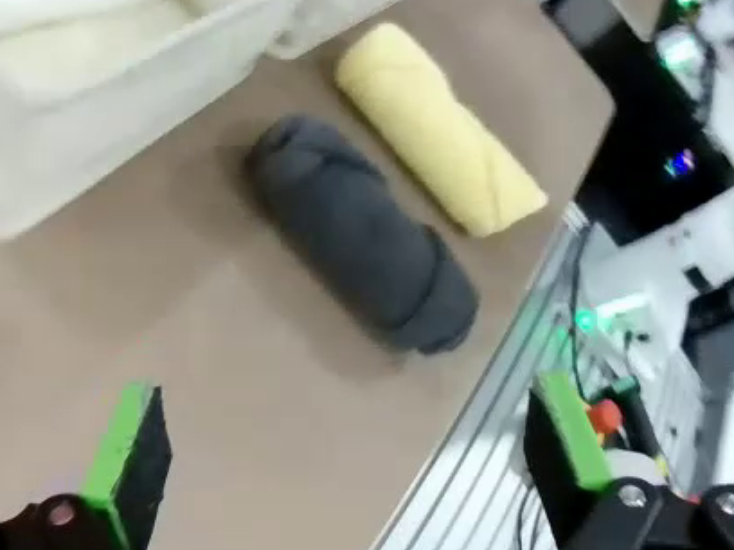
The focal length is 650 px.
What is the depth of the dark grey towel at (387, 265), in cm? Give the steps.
Real size ≈ 20.3 cm
Edge pixels: (267, 134), (459, 343)
Size in the image = √((459 − 267)² + (343 − 134)²) = 284 px
Depth = focal length × real size / size in the image = 650 × 20.3 / 284 = 46.5 cm
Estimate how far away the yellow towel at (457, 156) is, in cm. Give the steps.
Real size ≈ 21.3 cm
Edge pixels: (358, 41), (514, 223)
Size in the image = √((514 − 358)² + (223 − 41)²) = 240 px
Depth = focal length × real size / size in the image = 650 × 21.3 / 240 = 57.7 cm
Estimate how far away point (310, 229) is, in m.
0.457
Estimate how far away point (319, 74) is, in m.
0.597
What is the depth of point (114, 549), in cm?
8.4
